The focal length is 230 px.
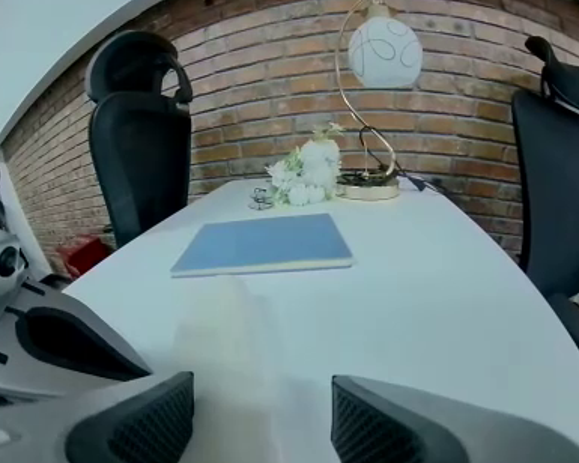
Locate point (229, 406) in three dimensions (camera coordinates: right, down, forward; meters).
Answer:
(-0.035, 0.106, 0.110)

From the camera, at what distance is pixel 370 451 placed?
0.171 ft

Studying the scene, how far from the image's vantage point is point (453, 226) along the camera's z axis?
332 mm

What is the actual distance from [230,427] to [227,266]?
173 millimetres

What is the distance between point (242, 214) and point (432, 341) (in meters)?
0.365

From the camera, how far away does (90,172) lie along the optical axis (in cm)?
95.4

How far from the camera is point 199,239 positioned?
325mm

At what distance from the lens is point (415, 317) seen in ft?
0.568

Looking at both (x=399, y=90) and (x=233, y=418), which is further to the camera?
(x=399, y=90)

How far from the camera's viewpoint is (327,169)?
447 millimetres

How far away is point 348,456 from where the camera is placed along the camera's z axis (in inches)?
2.43

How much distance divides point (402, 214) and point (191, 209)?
1.438 feet

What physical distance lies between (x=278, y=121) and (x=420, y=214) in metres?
0.521

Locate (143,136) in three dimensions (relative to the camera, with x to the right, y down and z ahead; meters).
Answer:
(-0.274, -0.195, 0.383)

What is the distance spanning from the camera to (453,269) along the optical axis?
0.753ft

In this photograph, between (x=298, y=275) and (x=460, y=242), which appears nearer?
(x=298, y=275)

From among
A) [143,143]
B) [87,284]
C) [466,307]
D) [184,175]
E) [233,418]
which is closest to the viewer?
[233,418]

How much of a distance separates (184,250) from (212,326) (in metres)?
0.173

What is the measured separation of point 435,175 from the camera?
2.178ft

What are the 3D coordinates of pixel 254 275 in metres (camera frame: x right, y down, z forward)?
(-0.038, 0.048, 0.243)

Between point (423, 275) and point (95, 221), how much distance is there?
155.3 cm

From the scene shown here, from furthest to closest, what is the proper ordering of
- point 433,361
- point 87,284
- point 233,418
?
point 87,284 → point 433,361 → point 233,418

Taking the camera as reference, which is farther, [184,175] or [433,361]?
[184,175]
